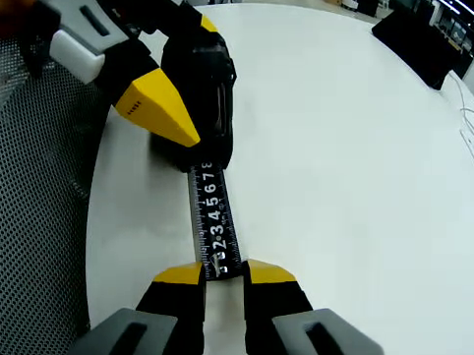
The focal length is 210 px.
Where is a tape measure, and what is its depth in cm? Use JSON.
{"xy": [213, 225], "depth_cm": 12.8}
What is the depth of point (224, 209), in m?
0.13
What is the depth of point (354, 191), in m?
0.15
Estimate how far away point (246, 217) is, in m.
0.14
